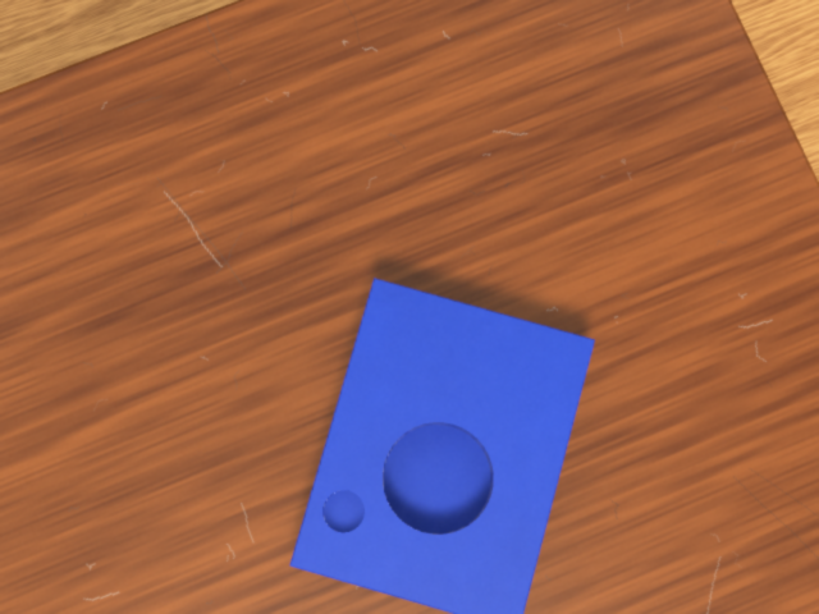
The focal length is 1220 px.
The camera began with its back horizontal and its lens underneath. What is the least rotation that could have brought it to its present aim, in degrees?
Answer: 9
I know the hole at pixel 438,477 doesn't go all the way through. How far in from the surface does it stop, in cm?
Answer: 1.4
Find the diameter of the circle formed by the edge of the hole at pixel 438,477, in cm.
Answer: 4.1
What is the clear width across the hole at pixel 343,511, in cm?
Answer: 1.5
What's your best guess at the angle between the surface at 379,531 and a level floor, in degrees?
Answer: 0
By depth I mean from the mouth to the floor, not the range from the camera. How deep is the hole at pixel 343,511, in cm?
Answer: 0.4
